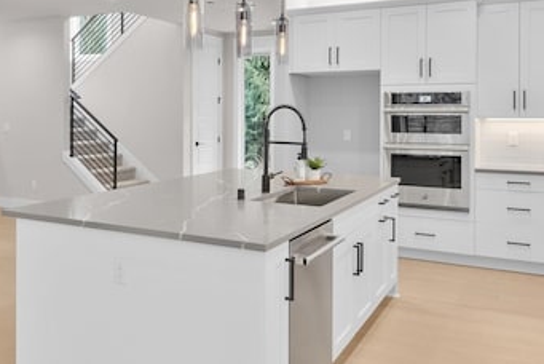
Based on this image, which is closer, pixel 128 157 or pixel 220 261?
pixel 220 261

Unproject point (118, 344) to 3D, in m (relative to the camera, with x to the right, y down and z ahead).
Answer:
(-0.67, 0.71, 2.57)

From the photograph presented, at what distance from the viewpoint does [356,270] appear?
3.51m

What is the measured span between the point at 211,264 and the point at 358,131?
4.54 metres

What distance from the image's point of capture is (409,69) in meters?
5.88

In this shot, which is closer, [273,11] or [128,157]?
[273,11]

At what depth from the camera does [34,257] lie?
9.03 feet

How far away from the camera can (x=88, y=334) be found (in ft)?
8.68

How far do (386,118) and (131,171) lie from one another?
4483 mm

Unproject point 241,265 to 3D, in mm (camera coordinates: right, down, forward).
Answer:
(-121, 317, 2302)

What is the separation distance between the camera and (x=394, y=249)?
464 centimetres

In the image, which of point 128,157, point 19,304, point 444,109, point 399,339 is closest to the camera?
point 19,304

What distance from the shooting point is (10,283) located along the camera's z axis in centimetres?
466

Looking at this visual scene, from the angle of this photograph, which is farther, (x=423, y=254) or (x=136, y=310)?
(x=423, y=254)

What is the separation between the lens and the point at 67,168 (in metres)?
7.92

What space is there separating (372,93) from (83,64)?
17.3 ft

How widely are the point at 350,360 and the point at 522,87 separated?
3.28m

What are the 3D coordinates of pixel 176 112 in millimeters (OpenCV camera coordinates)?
(-1430, -1035, 8758)

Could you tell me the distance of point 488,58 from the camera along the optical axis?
5.66 m

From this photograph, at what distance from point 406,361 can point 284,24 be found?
85.6 inches

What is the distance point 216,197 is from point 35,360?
4.11 ft

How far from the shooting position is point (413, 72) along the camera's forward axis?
5868mm

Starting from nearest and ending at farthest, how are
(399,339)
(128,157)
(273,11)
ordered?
(399,339)
(273,11)
(128,157)
